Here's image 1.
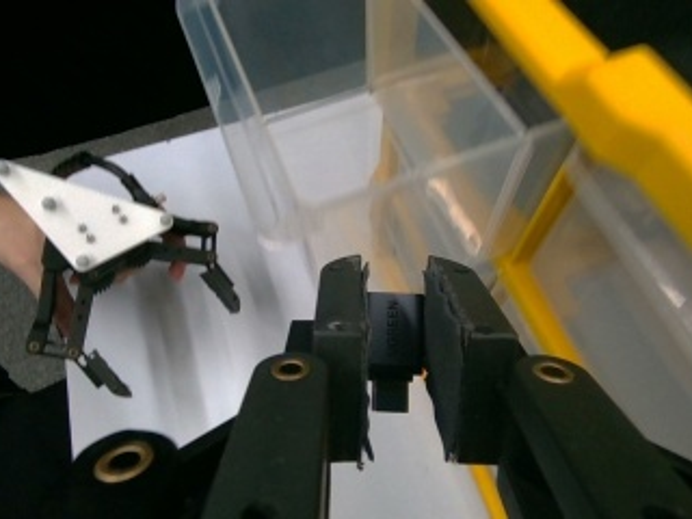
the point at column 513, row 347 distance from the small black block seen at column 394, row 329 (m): 0.03
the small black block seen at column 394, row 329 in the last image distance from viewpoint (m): 0.09
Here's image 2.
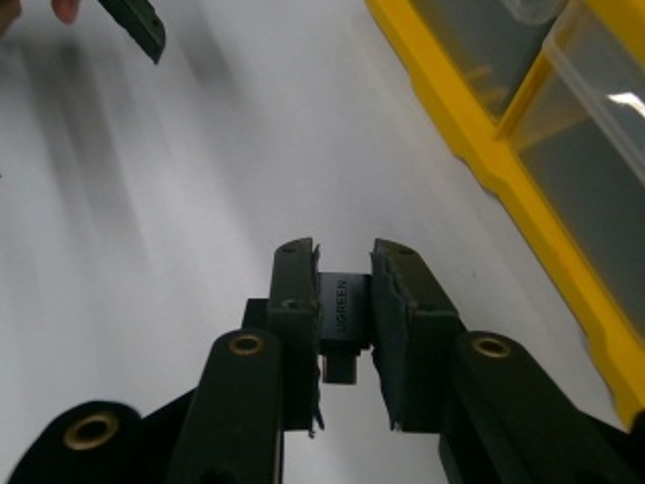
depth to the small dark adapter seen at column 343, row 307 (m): 0.09
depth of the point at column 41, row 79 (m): 0.28
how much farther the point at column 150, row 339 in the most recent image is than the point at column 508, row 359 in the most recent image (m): 0.15
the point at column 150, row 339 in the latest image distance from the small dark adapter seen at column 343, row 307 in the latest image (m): 0.16
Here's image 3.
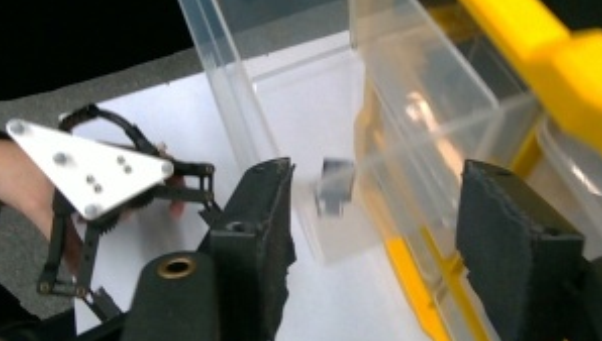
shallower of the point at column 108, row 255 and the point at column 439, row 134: point at column 439, row 134
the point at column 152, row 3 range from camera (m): 1.03
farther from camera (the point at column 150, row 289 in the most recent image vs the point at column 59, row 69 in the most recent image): point at column 59, row 69 in the most recent image
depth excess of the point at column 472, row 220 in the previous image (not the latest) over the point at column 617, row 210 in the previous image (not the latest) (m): 0.06
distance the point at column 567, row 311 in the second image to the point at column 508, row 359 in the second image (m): 0.18
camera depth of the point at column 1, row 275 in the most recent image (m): 1.16
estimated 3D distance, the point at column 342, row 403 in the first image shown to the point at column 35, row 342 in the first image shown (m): 0.30
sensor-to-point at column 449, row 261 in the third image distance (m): 0.27
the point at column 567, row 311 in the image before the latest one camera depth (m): 0.22
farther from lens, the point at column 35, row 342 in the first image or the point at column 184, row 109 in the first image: point at column 184, row 109 in the first image
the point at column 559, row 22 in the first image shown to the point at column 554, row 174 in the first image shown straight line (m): 0.04
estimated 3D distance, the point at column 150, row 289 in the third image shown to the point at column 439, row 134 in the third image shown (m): 0.08
